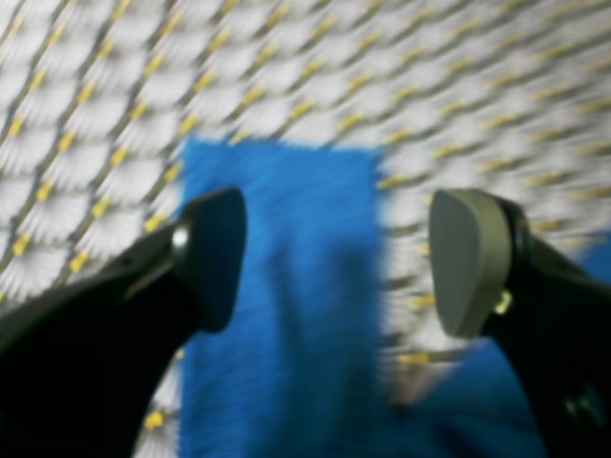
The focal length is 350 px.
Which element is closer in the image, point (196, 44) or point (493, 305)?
point (493, 305)

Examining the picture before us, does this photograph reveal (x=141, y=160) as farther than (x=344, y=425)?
Yes

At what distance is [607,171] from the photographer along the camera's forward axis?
17.1 centimetres

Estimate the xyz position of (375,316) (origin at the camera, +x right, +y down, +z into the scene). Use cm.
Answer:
(3.3, 4.1, 15.7)

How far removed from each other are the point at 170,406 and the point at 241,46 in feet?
0.59

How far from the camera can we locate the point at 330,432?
0.15 meters

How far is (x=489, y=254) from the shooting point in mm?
71

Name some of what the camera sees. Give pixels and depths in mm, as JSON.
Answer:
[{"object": "sleeve", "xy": [283, 254], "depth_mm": 161}]

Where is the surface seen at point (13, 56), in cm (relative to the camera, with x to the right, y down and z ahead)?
(-14.7, -8.7, 18.8)

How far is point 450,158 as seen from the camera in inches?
6.92

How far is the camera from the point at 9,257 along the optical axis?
165mm

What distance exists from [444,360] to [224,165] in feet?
0.46

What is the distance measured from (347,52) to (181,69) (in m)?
0.09

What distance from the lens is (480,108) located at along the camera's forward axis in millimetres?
181

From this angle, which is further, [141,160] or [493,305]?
[141,160]

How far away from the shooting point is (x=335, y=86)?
0.18m

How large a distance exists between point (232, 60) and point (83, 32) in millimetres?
78

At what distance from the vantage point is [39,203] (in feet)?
0.56
